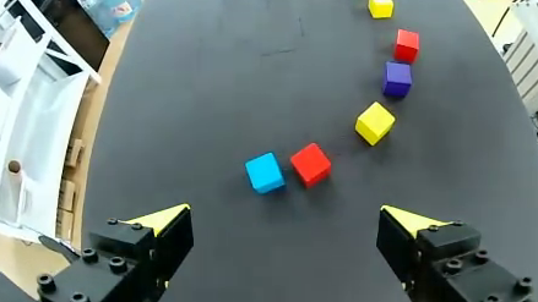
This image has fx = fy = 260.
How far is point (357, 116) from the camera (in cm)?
30.0
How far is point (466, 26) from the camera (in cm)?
34.6
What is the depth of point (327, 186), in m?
0.267
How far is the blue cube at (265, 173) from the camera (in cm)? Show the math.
Real size ≈ 3.3 cm
Edge pixels: (249, 180), (279, 168)
Size in the image = √((279 - 249)² + (180 - 168)²) = 32 px
Depth = focal length · real size / size in the image = 260 · 3.3 / 32 = 26.8 cm
